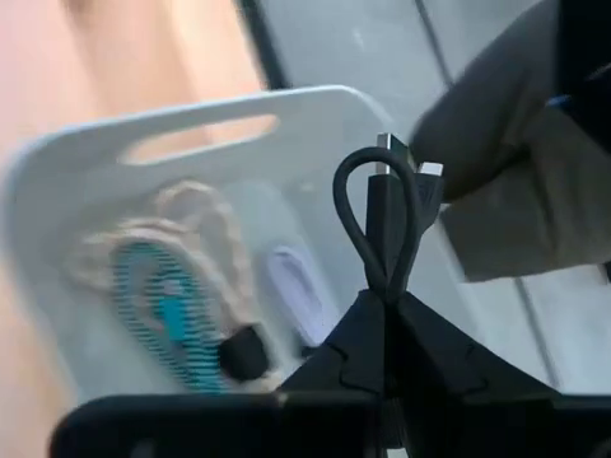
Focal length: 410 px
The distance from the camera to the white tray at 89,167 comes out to 0.130 metres.
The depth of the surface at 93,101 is 0.194 metres.
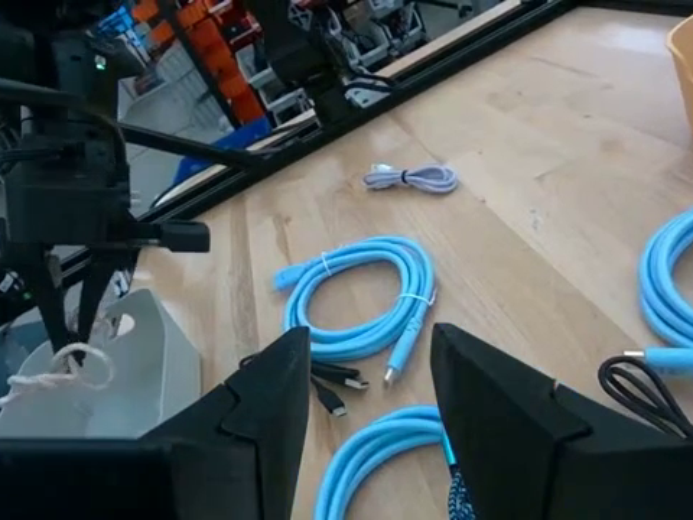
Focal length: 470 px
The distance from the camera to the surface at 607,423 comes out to 0.062 metres.
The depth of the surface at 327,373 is 0.336 metres.
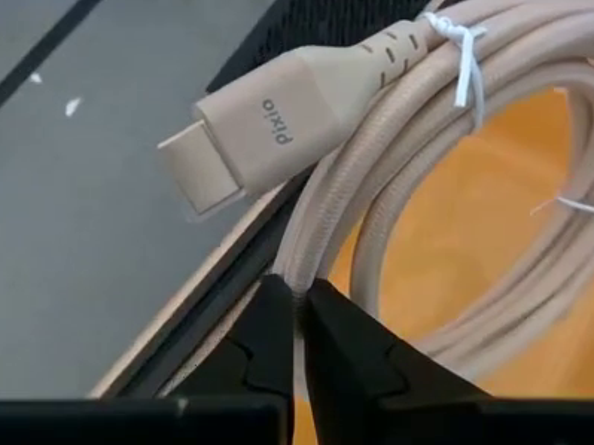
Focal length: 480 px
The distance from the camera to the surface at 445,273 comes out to 0.257 metres.
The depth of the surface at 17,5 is 1.433 metres.
